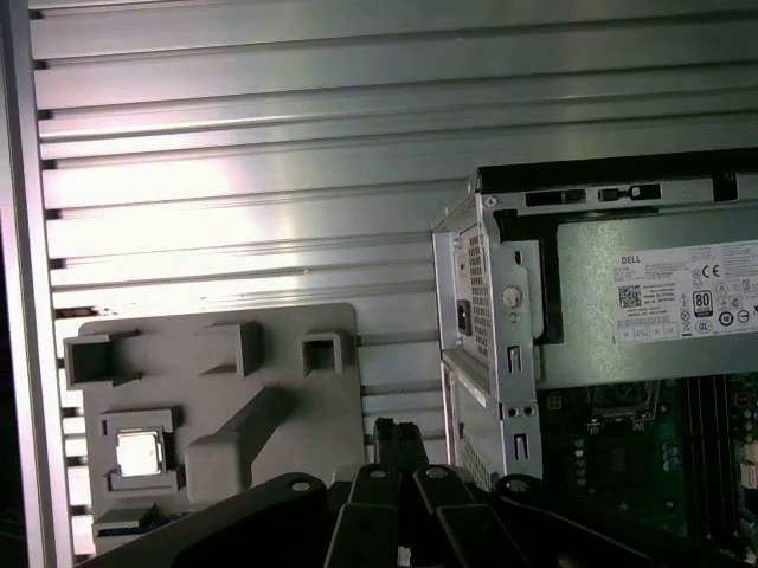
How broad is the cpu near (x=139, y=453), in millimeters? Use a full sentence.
The true width of the cpu near (x=139, y=453) is 34 mm.
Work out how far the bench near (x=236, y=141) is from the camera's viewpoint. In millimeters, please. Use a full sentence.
The distance between the lens and the bench near (x=236, y=141) is 371 mm.
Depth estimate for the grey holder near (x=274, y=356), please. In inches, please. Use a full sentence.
In this image, the depth of the grey holder near (x=274, y=356) is roughly 14.5 in.
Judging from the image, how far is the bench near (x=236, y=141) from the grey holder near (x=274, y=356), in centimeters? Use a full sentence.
Between the bench near (x=236, y=141) and the grey holder near (x=274, y=356), the distance is 17.3 cm.
